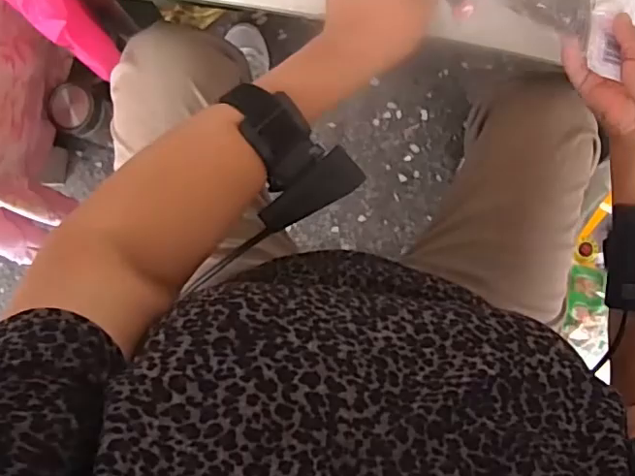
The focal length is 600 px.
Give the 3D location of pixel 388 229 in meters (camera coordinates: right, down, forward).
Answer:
(0.109, -0.013, 0.919)

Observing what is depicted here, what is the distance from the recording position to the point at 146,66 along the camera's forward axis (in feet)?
1.510

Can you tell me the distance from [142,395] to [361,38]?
0.845 feet

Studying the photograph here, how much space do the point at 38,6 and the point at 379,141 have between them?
0.581 metres

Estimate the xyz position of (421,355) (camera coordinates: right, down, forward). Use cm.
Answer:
(4.6, 5.4, 26.4)

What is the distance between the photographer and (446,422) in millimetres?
232

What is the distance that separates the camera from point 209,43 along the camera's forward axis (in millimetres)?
500

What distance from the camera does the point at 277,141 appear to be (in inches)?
13.83

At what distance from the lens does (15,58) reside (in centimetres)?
59.9

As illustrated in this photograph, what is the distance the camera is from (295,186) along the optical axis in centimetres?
37.0

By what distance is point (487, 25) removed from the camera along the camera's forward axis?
389mm

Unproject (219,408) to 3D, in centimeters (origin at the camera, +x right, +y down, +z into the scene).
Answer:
(-3.7, 6.5, 21.7)

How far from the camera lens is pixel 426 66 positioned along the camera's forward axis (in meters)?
0.905

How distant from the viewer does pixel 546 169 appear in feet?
1.546
